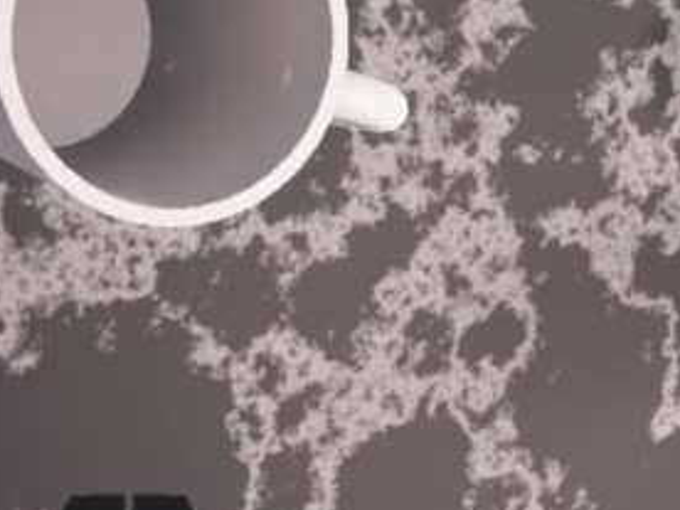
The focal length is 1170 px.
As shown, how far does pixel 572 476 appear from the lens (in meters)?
0.41

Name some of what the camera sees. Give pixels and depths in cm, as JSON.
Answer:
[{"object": "mug", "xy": [144, 35], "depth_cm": 30.4}]

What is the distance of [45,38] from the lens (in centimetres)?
29.2

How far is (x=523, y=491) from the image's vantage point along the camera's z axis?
0.40m

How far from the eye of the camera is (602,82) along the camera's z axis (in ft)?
1.25

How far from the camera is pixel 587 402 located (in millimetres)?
404

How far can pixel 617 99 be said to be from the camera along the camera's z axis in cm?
38.6

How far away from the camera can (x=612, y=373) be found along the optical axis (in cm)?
40.6

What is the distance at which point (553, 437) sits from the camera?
0.40 m
